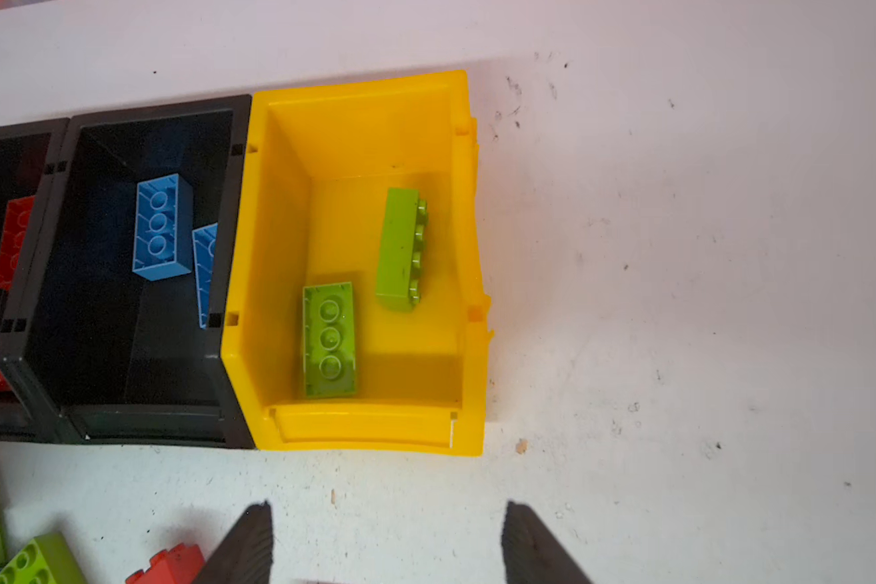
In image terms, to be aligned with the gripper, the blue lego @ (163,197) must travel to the right.
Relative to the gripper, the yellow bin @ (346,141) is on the left.
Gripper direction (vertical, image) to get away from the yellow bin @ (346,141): down.
